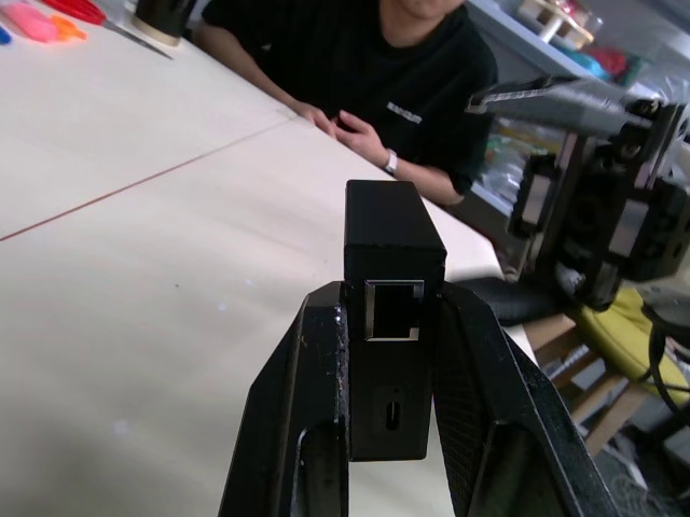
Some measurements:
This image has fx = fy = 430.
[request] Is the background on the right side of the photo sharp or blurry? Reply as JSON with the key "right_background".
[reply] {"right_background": "blurry"}
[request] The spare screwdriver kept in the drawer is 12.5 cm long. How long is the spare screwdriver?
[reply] 12.5 cm
[request] depth from camera for the surface at (249, 409)
Answer in cm.
[reply] 6.3 cm.
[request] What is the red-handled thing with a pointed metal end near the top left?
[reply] A pair of scissors
[request] Say the depth of the surface at (27, 50). Answer in cm.
[reply] 38.2 cm.
[request] Of the two, the box near (394, 253) and the surface at (522, 296), which one is farther back?
[reply] The surface at (522, 296).
[request] Give me the depth of the surface at (417, 436). Answer in cm.
[reply] 9.9 cm.
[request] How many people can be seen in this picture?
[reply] There is one person in view.
